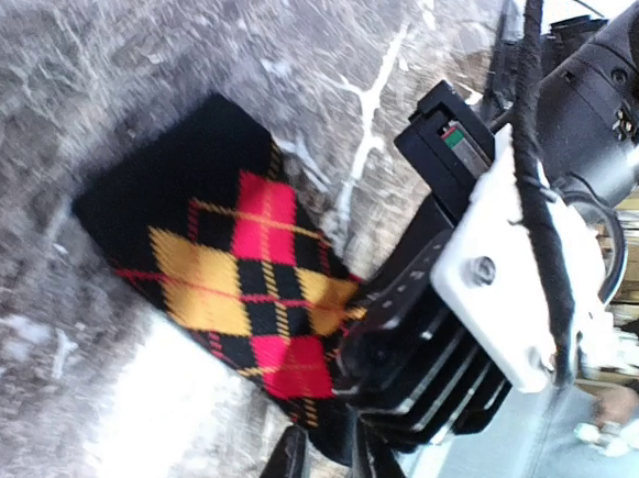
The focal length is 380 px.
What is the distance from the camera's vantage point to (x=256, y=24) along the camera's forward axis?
0.549 feet

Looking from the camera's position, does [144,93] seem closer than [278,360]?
Yes

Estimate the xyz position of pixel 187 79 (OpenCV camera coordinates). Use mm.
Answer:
(-56, -68, 145)

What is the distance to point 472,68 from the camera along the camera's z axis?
336mm

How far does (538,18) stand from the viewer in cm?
8.4

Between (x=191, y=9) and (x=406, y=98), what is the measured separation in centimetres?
16.2

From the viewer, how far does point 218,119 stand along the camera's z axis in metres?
0.155

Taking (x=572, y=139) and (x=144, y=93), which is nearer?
(x=572, y=139)

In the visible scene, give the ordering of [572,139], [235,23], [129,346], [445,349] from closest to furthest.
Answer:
1. [445,349]
2. [572,139]
3. [129,346]
4. [235,23]

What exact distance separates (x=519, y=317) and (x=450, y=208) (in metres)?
0.046

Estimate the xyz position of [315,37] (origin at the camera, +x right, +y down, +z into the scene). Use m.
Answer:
(-0.003, -0.114, 0.193)

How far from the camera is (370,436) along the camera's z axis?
77 millimetres

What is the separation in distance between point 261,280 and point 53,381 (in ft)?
0.323

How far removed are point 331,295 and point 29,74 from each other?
0.170 m

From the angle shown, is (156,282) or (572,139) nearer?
(572,139)

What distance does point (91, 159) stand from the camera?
0.392ft

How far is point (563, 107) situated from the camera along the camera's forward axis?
99 millimetres

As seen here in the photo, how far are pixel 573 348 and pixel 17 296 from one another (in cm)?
16.4

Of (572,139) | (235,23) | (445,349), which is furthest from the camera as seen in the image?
(235,23)

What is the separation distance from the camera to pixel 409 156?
11.0 cm

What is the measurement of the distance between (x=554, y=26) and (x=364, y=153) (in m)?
0.330

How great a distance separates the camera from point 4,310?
0.318ft

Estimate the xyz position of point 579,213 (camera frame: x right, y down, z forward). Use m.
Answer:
(0.082, -0.008, 0.100)
